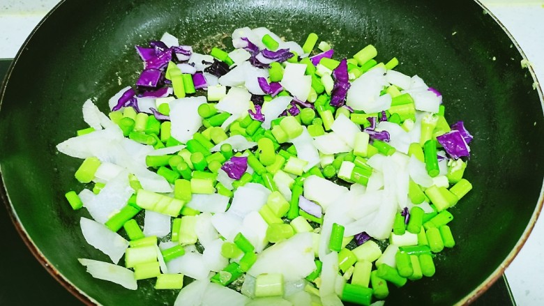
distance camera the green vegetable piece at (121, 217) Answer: It's roughly 11.7 inches from the lens.
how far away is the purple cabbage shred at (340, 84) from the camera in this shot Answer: 13.2 inches or so.
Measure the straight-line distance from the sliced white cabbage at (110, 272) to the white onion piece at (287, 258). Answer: Looks like 3.3 inches.
